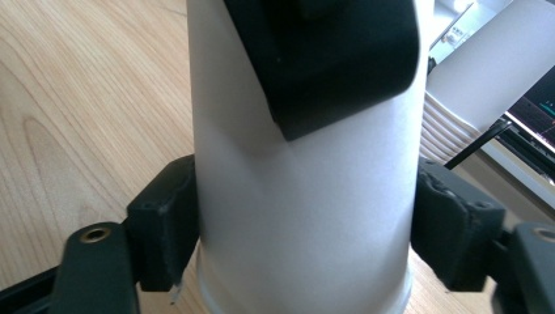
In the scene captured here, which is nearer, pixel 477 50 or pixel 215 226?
pixel 215 226

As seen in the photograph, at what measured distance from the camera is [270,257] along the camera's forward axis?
6.6 centimetres

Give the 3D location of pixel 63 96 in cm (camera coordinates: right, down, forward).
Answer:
(-12.2, -3.5, 16.1)

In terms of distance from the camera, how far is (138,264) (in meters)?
0.067

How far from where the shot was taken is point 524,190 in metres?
1.228

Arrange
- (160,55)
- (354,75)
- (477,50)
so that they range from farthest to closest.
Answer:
(160,55) > (477,50) > (354,75)

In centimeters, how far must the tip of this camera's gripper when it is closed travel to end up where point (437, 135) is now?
17.3

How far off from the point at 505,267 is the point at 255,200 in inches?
2.19

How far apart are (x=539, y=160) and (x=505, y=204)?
459mm

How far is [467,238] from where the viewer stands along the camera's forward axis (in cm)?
6.5

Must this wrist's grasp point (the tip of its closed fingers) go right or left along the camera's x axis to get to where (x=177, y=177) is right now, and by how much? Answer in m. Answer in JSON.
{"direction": "left", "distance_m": 0.036}

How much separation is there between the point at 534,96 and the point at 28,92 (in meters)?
1.960

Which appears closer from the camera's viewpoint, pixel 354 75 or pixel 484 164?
pixel 354 75

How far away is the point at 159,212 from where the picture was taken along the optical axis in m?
0.063

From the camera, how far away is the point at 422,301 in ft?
0.700

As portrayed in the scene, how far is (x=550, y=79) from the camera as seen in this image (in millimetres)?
1403

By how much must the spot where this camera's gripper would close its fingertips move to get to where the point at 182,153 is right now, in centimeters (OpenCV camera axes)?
(-6.9, -0.8, 6.9)

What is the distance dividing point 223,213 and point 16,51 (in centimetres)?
18.5

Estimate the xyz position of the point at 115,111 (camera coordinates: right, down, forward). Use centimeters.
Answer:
(-10.0, -2.8, 17.5)

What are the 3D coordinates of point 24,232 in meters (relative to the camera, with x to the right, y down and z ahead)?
(-0.094, 0.028, 0.106)

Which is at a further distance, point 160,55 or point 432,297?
point 160,55

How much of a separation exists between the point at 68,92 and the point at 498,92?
29.2 cm

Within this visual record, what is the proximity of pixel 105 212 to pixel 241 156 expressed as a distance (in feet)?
0.328

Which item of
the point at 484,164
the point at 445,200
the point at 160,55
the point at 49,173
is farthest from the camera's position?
the point at 484,164

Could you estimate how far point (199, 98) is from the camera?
62 millimetres

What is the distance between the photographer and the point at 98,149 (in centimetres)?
14.8

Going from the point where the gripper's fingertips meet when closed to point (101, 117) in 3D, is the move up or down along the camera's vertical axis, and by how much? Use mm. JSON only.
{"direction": "up", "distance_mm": 30}
